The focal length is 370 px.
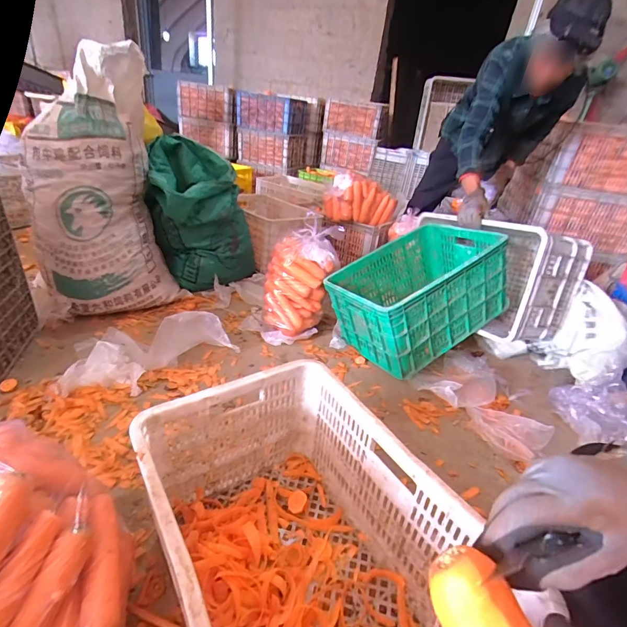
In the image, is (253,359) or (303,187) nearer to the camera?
(253,359)

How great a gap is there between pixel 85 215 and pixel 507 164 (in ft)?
5.383

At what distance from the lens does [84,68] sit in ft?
3.484

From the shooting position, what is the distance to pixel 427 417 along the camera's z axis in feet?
3.378

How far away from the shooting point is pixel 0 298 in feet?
3.182

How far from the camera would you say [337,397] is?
2.243ft

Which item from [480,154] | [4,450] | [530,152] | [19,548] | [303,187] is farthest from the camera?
[303,187]

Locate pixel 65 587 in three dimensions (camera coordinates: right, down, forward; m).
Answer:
(-0.315, 0.348, 0.458)

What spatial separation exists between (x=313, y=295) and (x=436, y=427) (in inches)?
22.14

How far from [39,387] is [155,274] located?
1.811 ft

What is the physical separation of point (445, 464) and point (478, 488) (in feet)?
0.275

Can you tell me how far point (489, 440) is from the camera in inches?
37.40

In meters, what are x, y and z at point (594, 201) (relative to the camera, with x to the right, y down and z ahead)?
(1.291, -0.510, 1.704)

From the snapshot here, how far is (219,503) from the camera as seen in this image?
2.393 ft

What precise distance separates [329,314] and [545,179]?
1.258 meters

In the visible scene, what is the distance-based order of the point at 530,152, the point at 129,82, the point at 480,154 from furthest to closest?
the point at 530,152
the point at 480,154
the point at 129,82

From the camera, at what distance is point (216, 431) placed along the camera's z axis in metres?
0.676

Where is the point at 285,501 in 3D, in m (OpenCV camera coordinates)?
(-0.056, 0.383, 0.739)

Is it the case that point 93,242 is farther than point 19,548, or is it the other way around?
point 93,242

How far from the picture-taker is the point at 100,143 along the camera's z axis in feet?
3.572

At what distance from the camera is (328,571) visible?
63.7 cm

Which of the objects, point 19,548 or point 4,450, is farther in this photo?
point 4,450

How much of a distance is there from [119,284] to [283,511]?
905 millimetres
